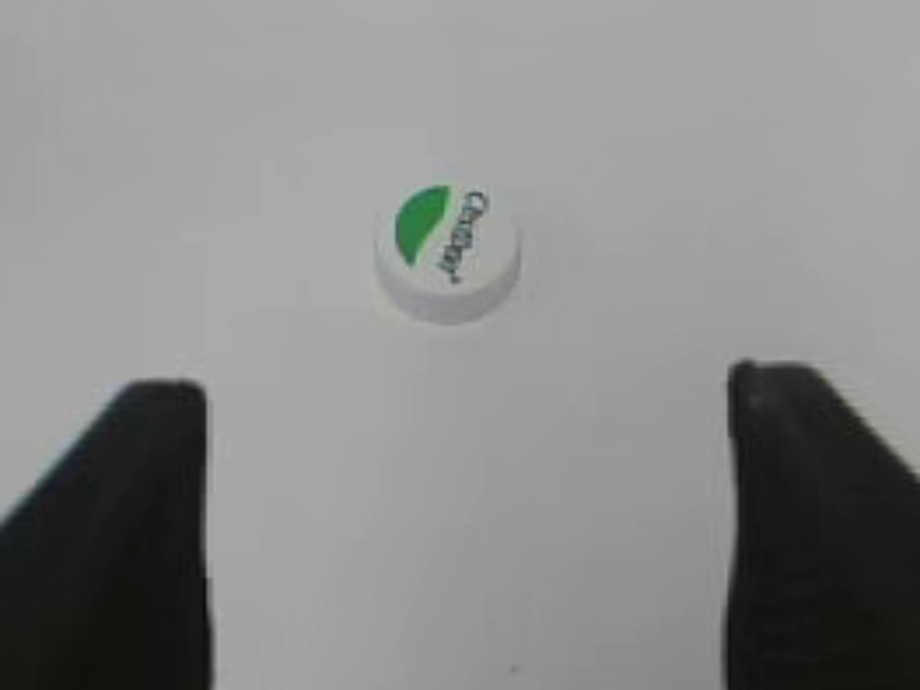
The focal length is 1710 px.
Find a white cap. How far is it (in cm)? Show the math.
Location: (449, 246)
Edges: (387, 283), (513, 221)
Span in pixels = sqrt((513 - 387)^2 + (283 - 221)^2) = 140 px
True span ≈ 3.1 cm
Depth = focal length * true span / span in pixels = 1710 * 3.1 / 140 = 37.9 cm
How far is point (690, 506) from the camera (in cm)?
34.4
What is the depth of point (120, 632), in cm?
9.3
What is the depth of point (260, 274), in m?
0.368
